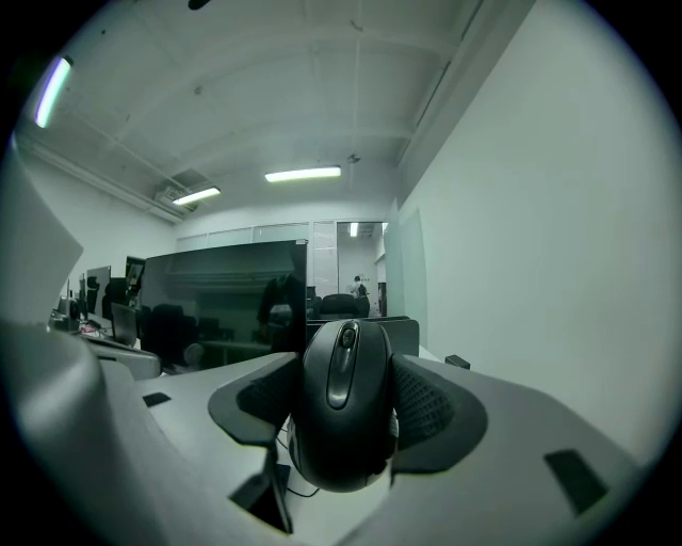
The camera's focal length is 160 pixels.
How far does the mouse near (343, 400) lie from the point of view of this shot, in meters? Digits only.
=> 0.081
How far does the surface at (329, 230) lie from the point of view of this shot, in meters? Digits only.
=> 3.272
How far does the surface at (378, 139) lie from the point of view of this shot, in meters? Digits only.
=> 2.693
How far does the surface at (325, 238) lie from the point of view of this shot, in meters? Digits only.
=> 3.257
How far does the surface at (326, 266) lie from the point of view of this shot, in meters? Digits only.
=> 3.211
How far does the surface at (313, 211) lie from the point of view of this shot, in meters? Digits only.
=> 3.292
